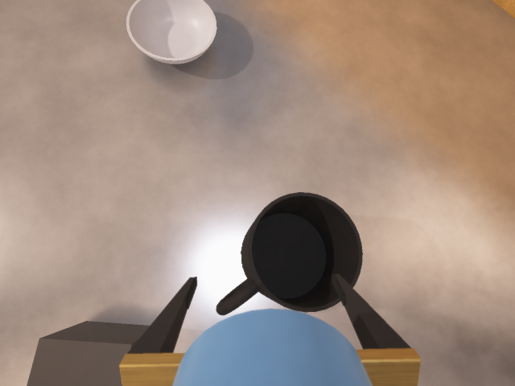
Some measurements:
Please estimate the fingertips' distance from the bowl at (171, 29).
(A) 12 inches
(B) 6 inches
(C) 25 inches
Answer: A
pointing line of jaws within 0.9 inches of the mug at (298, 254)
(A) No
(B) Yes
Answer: A
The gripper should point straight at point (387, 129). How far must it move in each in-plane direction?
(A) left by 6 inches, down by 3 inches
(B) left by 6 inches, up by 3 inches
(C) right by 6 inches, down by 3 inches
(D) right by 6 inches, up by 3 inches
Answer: D
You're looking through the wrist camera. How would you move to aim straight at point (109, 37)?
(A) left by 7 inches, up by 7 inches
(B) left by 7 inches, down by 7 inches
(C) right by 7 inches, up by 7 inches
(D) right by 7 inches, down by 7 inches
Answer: A
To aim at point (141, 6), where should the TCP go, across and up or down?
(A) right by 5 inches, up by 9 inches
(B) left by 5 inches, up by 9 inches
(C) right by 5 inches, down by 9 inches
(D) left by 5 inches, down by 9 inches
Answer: B
